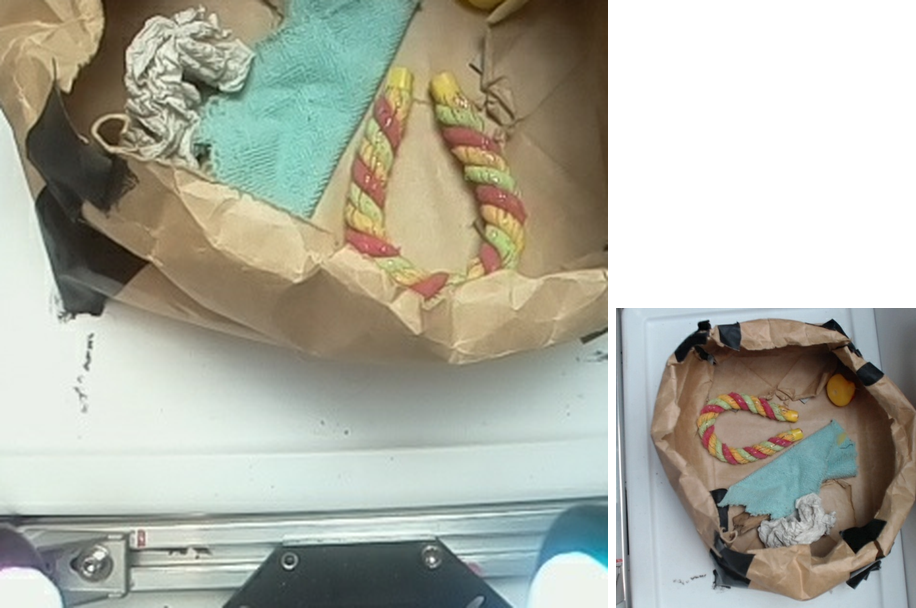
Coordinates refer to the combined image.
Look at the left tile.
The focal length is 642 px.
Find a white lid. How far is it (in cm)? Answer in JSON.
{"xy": [326, 419], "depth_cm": 29.1}
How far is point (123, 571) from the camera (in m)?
0.290
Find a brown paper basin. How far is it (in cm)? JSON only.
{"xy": [270, 264], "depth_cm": 18.1}
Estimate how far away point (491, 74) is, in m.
0.298
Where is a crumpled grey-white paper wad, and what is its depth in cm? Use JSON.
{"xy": [174, 72], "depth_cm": 25.7}
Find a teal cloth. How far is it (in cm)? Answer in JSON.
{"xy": [310, 80], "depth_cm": 29.5}
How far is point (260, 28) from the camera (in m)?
0.306
